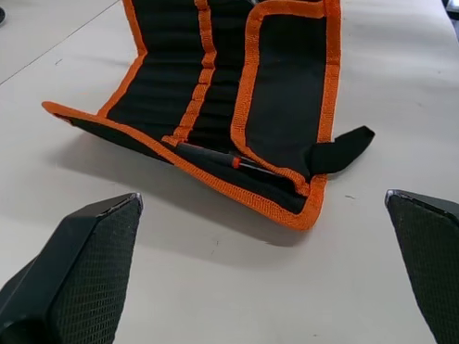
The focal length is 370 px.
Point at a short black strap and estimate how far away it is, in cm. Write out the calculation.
Location: (329, 157)
Endpoints: (336, 138), (347, 165)
Size in pixels = √((347 - 336)² + (165 - 138)²) = 29 px
True size ≈ 1.9 cm
Depth = focal length × true size / size in pixels = 370 × 1.9 / 29 = 24.2 cm
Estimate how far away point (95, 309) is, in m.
0.070
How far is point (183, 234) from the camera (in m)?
0.195
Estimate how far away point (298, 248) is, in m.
0.190
